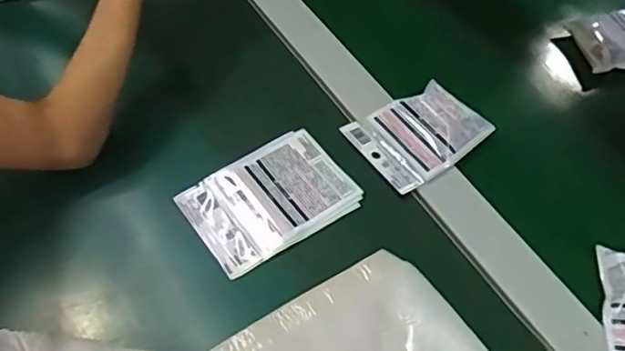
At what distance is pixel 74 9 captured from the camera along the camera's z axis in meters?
0.727

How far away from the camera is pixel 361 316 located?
49.8 cm

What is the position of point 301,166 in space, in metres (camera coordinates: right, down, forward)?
(-0.011, -0.008, 0.588)

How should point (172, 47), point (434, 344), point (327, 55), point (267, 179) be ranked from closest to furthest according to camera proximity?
point (434, 344)
point (267, 179)
point (172, 47)
point (327, 55)

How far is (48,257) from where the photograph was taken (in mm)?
671

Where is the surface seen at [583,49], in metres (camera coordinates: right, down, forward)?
(0.307, -0.143, 0.678)

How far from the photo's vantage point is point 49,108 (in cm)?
52.9

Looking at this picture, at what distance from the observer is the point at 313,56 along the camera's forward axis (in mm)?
1114

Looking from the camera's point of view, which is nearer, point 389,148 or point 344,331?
point 344,331

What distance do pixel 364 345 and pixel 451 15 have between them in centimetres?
61.4

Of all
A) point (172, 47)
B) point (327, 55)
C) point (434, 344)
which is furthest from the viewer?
point (327, 55)

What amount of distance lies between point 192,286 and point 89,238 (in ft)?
0.428

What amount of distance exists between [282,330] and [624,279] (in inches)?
11.69

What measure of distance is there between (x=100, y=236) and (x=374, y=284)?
33.5 cm

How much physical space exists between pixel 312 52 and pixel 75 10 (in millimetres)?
479

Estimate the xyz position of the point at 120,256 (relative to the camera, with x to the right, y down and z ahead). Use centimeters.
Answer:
(-22.0, 9.4, 68.7)

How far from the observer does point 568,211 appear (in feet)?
2.430

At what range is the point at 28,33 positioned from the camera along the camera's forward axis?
2.344 ft

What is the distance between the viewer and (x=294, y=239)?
1.790 ft

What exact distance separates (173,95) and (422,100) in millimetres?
287

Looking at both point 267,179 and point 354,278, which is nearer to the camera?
point 354,278

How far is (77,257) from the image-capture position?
26.74 inches
